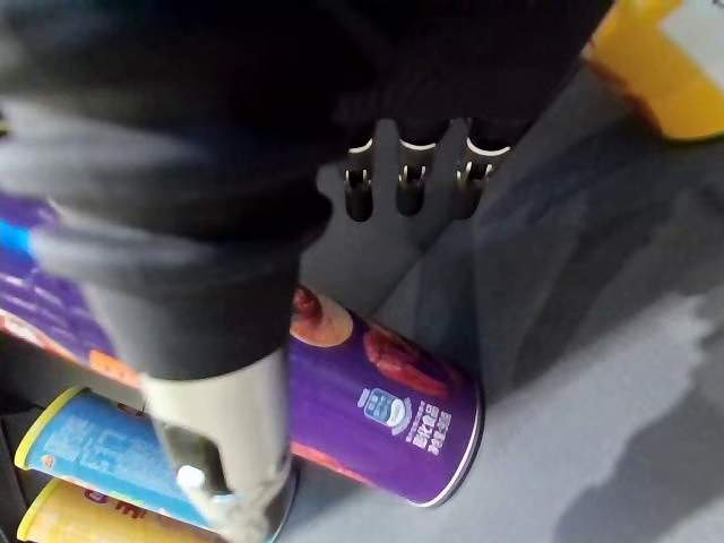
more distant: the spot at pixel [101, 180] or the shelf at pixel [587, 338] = shelf at pixel [587, 338]
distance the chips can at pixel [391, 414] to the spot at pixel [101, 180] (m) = 0.134
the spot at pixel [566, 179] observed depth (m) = 0.185
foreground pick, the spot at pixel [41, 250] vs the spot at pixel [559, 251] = spot at pixel [41, 250]
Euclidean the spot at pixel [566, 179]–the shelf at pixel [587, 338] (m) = 0.096
